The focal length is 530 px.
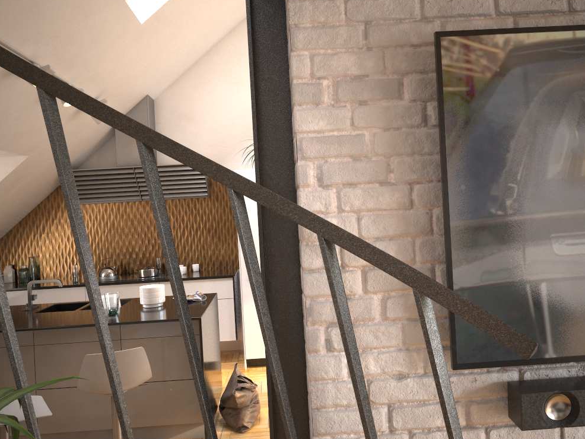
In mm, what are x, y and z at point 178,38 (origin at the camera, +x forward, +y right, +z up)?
(5080, -1121, 1773)

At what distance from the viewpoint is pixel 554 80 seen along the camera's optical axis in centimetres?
129

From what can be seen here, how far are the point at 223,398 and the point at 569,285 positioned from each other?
3088mm

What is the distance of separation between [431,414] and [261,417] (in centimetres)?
293

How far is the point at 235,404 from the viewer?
12.7 ft

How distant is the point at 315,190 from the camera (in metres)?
1.37

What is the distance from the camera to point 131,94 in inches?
211

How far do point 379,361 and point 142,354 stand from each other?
1924 millimetres

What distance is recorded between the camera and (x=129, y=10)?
3.94 metres

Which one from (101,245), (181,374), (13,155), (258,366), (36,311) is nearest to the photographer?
(181,374)

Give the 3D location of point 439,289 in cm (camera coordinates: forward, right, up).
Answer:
(117, 32, -15)

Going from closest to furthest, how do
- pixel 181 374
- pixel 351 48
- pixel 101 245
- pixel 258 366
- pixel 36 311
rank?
pixel 351 48, pixel 181 374, pixel 36 311, pixel 258 366, pixel 101 245

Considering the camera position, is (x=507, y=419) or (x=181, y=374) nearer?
(x=507, y=419)

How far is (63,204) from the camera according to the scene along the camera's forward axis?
599cm

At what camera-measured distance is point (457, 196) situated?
130cm

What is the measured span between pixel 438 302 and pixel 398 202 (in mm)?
307

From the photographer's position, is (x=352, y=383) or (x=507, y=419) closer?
(x=352, y=383)

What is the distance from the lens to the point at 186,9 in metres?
4.66

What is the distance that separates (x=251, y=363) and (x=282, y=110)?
428 cm

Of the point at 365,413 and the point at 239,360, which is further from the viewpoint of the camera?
the point at 239,360

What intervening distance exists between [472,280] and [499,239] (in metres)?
0.12

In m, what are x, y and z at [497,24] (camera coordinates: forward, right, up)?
(1.38, 0.54, 0.52)

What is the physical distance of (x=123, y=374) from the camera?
2.89m
